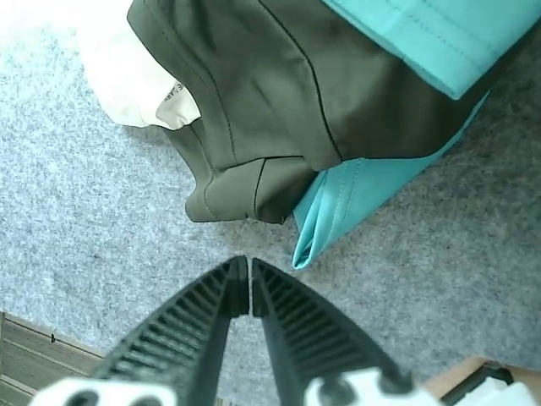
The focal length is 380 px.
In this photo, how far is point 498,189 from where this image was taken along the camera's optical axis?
0.189 metres

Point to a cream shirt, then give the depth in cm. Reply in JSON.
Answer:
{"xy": [127, 76], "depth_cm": 19.9}

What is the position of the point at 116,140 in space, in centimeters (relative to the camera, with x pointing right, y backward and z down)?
(-9.4, -24.9, -3.8)

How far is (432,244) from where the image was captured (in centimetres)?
19.9

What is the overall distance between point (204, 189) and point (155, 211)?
0.056m

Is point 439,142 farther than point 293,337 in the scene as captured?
Yes

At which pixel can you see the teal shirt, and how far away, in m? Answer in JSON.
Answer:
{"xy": [338, 207], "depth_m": 0.190}

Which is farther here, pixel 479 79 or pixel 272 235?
pixel 272 235

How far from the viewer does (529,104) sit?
18.0 cm

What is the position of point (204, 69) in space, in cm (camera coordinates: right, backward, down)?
(-2.7, -17.8, -6.0)

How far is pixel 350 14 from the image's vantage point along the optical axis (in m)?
0.134

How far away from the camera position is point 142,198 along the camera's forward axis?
249 millimetres

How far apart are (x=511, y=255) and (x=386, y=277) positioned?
6.0cm

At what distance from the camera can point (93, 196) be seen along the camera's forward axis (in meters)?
0.259

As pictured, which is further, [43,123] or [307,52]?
[43,123]

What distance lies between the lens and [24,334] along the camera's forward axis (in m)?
1.063

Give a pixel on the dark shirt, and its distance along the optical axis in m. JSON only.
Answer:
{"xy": [296, 93], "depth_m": 0.164}

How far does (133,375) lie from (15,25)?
27.3 centimetres

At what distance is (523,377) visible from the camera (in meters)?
0.197

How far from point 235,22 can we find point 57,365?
3.833 ft
